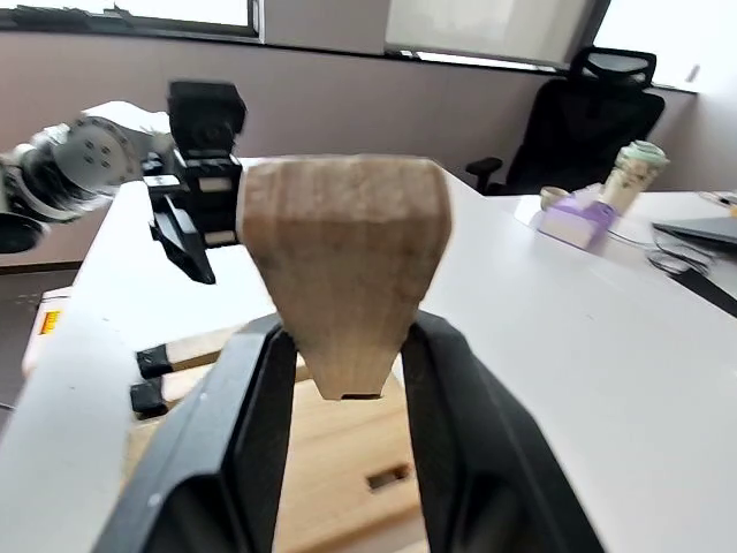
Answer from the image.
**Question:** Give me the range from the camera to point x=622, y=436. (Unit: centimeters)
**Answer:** 34.1 cm from the camera.

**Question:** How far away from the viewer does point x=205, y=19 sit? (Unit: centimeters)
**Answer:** Somewhere near 112.3 cm.

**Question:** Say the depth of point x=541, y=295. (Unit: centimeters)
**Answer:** Depth: 51.5 cm.

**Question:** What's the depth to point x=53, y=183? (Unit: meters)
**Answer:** Approximately 0.303 m.

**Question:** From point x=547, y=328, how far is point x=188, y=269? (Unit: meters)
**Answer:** roughly 0.428 m

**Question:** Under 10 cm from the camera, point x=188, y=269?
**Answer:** No.

